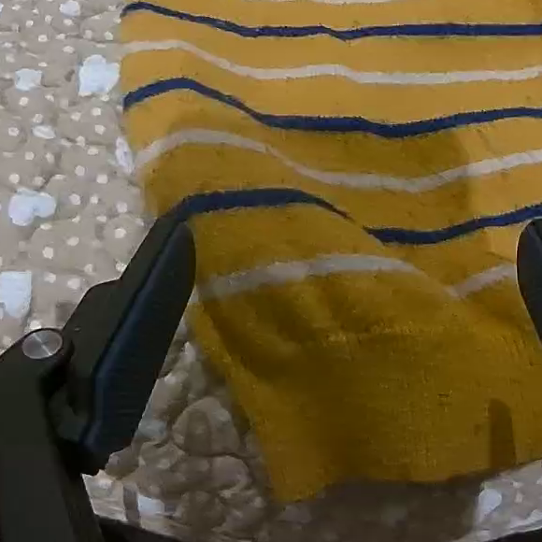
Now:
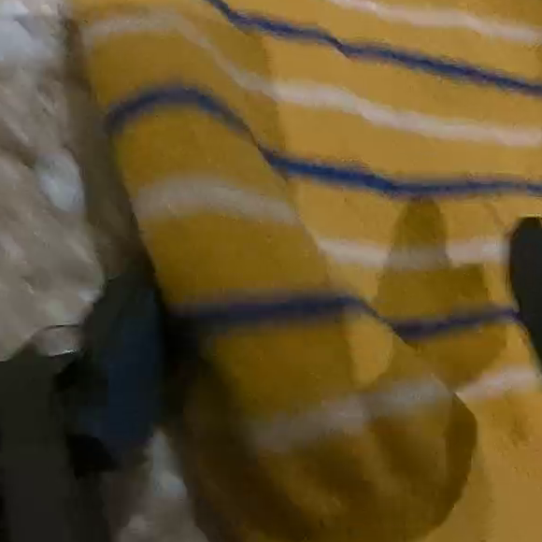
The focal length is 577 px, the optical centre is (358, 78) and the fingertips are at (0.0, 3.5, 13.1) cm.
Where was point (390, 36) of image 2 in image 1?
[382, 18]
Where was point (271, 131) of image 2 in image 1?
[277, 104]
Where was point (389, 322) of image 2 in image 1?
[387, 231]
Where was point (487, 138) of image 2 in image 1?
[482, 79]
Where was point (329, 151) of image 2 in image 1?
[328, 114]
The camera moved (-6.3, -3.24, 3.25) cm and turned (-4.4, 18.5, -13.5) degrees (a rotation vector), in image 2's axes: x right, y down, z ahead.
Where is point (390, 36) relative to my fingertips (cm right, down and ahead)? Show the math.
Same point in image 1: (382, 18)
Lens distortion: small
Corrected for the turn = (382, 18) rotated by (4.4, -18.5, 13.5) degrees = (212, -45)
Disparity in x = 212 - 390 = -178 px
Pixels from centre = 212 - 358 = -146 px
Depth = (focal length * move right - pixels from centre * move ahead) / disparity = (577 * (-6.3) - (-146) * 3.25) / (-178) = (-3635.1 - (-474.5)) / (-178) = -3160.6 / (-178) = 17.8 cm
Right of the camera = (x - centre x) * depth / focal length = (390 - 358) * 17.8 / 577 = 1.0 cm
Down from the camera = (y - centre y) * depth / focal length = (36 - 78) * 17.8 / 577 = -1.3 cm
From the fingertips = (right, down, depth) - fingertips = (1.0, -1.3, 17.8) - (0.0, 3.5, 13.1) = (1.0, -4.8, 4.7) cm
Between the fingers? no
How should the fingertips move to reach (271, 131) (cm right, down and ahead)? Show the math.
Same point in image 1: (277, 104)
Lens distortion: small
Corrected for the turn = (277, 104) rotated by (4.4, -18.5, 13.5) degrees = (73, 15)
Disparity in x = 73 - 271 = -198 px
Pixels from centre = 73 - 358 = -285 px
Depth = (focal length * move right - pixels from centre * move ahead) / disparity = (577 * (-6.3) - (-285) * 3.25) / (-198) = (-3635.1 - (-926.25)) / (-198) = -2708.85 / (-198) = 13.7 cm
Right of the camera = (x - centre x) * depth / focal length = (271 - 358) * 13.7 / 577 = -2.1 cm
Down from the camera = (y - centre y) * depth / focal length = (131 - 78) * 13.7 / 577 = 1.3 cm
From the fingertips = (right, down, depth) - fingertips = (-2.1, 1.3, 13.7) - (0.0, 3.5, 13.1) = (-2.1, -2.2, 0.6) cm
Between the fingers? no
